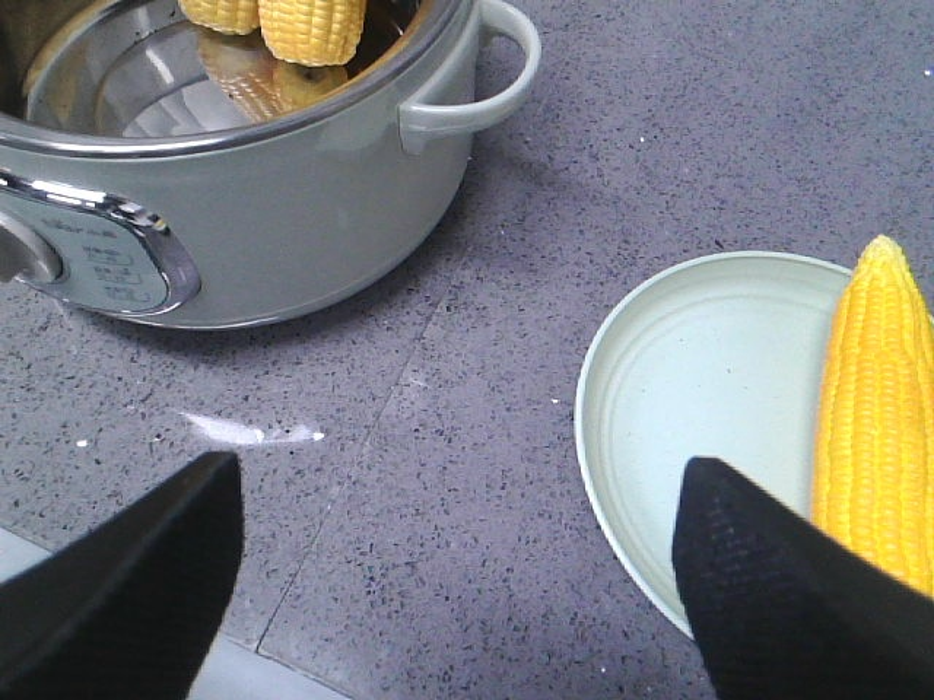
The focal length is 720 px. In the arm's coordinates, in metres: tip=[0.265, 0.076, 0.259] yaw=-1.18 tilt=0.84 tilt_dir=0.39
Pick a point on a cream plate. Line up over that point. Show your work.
Cream plate: at (705, 363)
Where the gripper would land: (453, 620)
Gap right in the image ~ 0.120 m
Gap up in the image ~ 0.119 m
Image right, in the arm's axes = (cos(yaw), sin(yaw)) = (cos(-1.18), sin(-1.18)) = (0.381, -0.925)
Image up, in the arm's axes = (-sin(yaw), cos(yaw)) = (0.925, 0.381)
Move = gap right * image right + gap up * image up = 0.120 * (0.381, -0.925) + 0.119 * (0.925, 0.381) = (0.156, -0.066) m
Target = tip + move = (0.265, 0.076) + (0.156, -0.066) = (0.421, 0.010) m
Length of the move = sqrt(0.156**2 + (-0.066)**2) = 0.169 m
Lined up before the move (within 0.02 m)? 0.169 >= 0.02, so no
